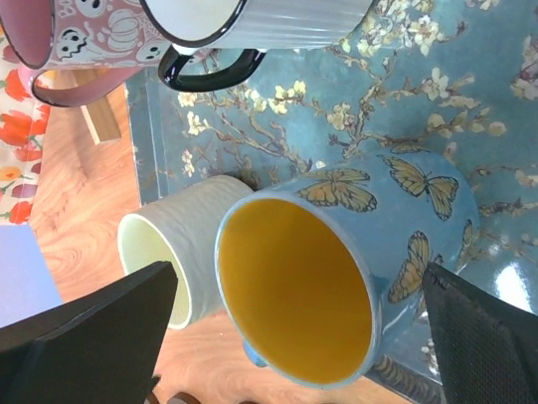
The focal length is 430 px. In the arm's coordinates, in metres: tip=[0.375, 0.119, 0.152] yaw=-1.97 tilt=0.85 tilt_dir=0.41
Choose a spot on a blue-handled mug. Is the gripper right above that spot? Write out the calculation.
Blue-handled mug: pixel (310, 244)
Spot straight below the gripper: (444, 196)
Offset right in the image ≈ -0.036 m
Offset up in the image ≈ -0.015 m
Image right, in the arm's axes = (cos(yaw), sin(yaw)) = (cos(-1.97), sin(-1.97)) = (-0.389, -0.921)
Image up, in the arm's axes = (-sin(yaw), cos(yaw)) = (0.921, -0.389)
Move = offset right * image right + offset up * image up = -0.036 * (-0.389, -0.921) + (-0.015) * (0.921, -0.389) = (0.000, 0.039) m
Target = tip + move = (0.375, 0.119) + (0.000, 0.039) = (0.375, 0.158) m
Distance to move = sqrt(0.000^2 + 0.039^2) = 0.039 m
Lined up (within 0.02 m)? 0.039 >= 0.02, so no
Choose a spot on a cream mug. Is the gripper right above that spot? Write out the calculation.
Cream mug: pixel (167, 233)
Spot straight below the gripper: (444, 196)
Offset right in the image ≈ -0.146 m
Offset up in the image ≈ -0.032 m
Image right, in the arm's axes = (cos(yaw), sin(yaw)) = (cos(-1.97), sin(-1.97)) = (-0.389, -0.921)
Image up, in the arm's axes = (-sin(yaw), cos(yaw)) = (0.921, -0.389)
Move = offset right * image right + offset up * image up = -0.146 * (-0.389, -0.921) + (-0.032) * (0.921, -0.389) = (0.027, 0.147) m
Target = tip + move = (0.375, 0.119) + (0.027, 0.147) = (0.402, 0.266) m
Distance to move = sqrt(0.027^2 + 0.147^2) = 0.149 m
Lined up (within 0.02 m)? 0.149 >= 0.02, so no
